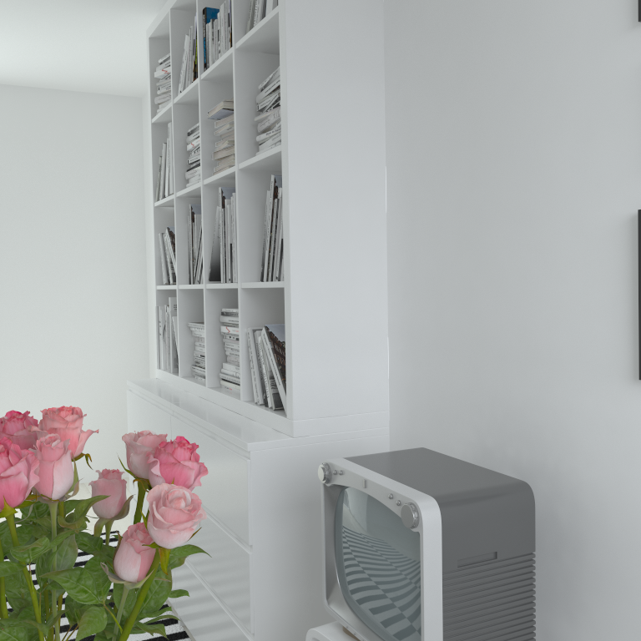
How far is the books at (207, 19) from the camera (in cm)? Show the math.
Endpoints: (214, 8), (204, 68)
Physical size ≈ 22.3 cm
Size in pixels = sqrt((214 - 204)^2 + (68 - 8)^2) = 61 px
Focal length ≈ 740 px
Depth = focal length * physical size / size in pixels = 740 * 22.3 / 61 = 270.5 cm
